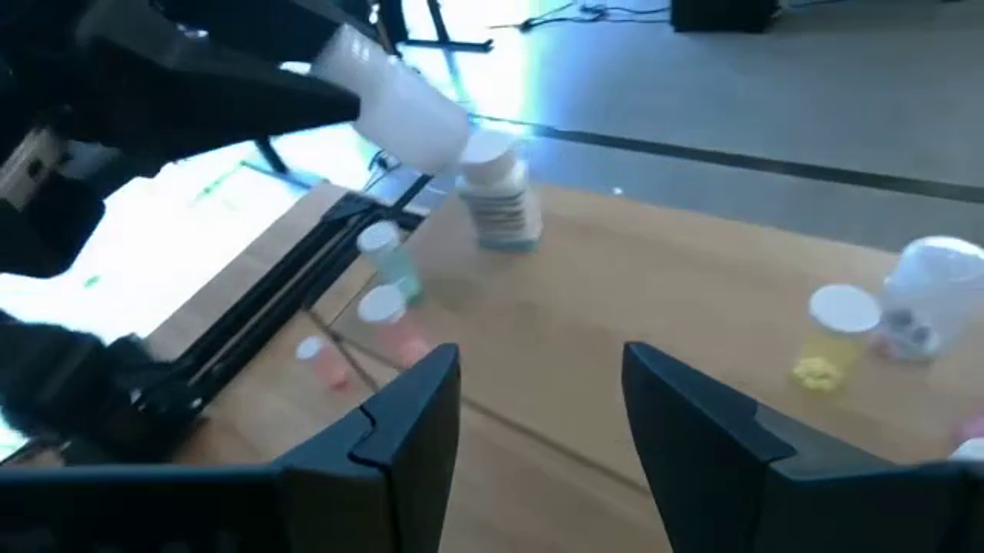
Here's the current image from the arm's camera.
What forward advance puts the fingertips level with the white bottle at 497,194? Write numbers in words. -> twenty-four centimetres
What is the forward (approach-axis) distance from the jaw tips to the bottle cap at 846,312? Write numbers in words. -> ten centimetres
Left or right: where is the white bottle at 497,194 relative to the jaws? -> left
